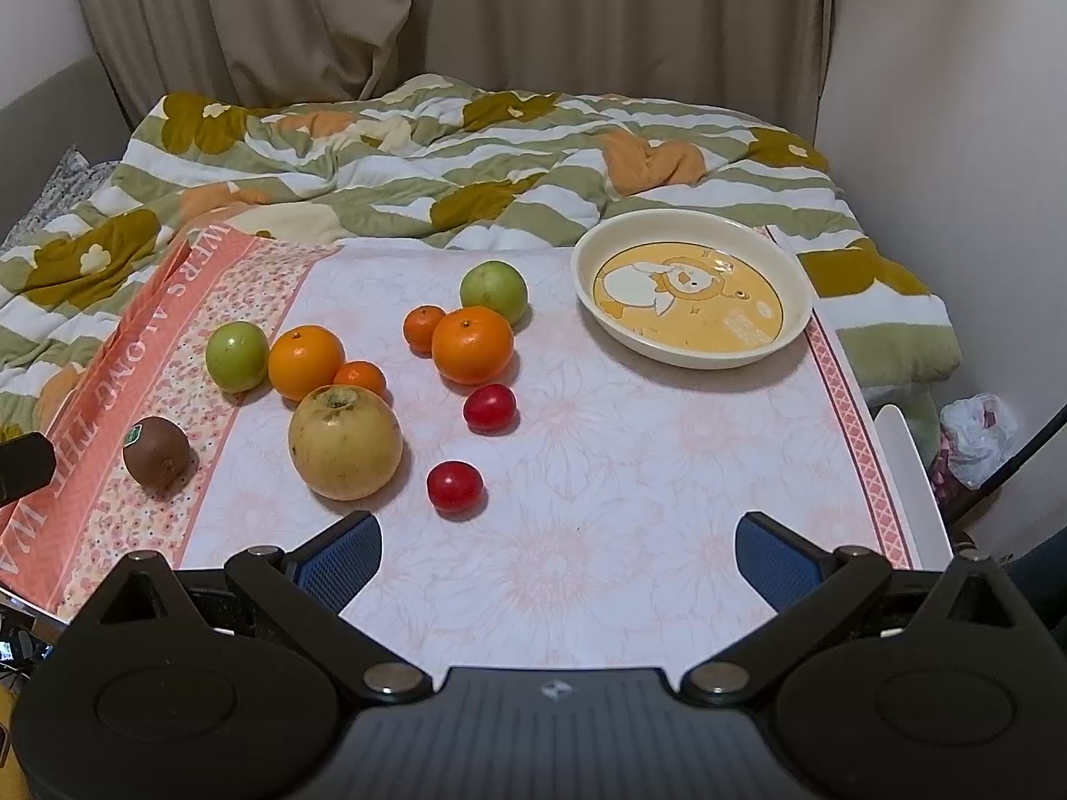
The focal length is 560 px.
camera depth of the cherry tomato at (490, 408):
36.1cm
grip width for the cherry tomato at (490, 408):
3.6cm
distance from camera to the small orange at (307, 354):
36.6cm
